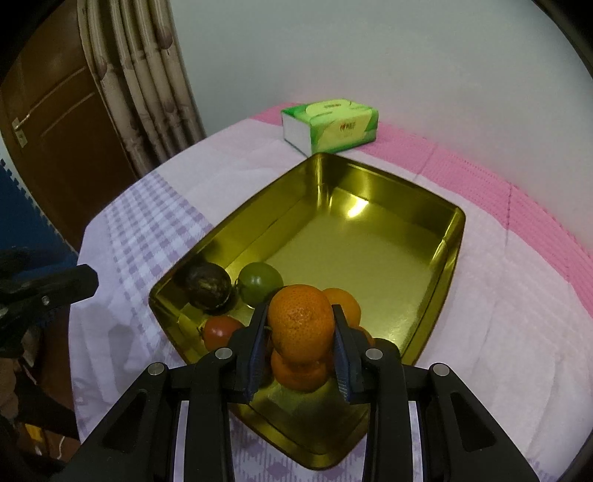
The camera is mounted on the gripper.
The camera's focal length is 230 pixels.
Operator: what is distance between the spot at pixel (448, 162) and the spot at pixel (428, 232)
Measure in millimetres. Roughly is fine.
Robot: 192 mm
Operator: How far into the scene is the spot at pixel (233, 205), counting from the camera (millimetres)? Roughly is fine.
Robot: 273 mm
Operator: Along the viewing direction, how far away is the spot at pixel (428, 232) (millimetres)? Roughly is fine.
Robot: 216 mm
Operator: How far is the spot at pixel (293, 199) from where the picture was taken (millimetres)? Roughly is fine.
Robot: 251 mm
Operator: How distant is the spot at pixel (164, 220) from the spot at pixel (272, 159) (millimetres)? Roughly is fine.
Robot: 185 mm
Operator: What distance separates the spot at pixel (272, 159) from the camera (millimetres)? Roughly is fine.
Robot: 335 mm
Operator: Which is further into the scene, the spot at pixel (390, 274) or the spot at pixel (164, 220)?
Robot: the spot at pixel (164, 220)
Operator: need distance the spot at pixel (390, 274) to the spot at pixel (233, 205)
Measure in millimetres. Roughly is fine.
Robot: 198 mm
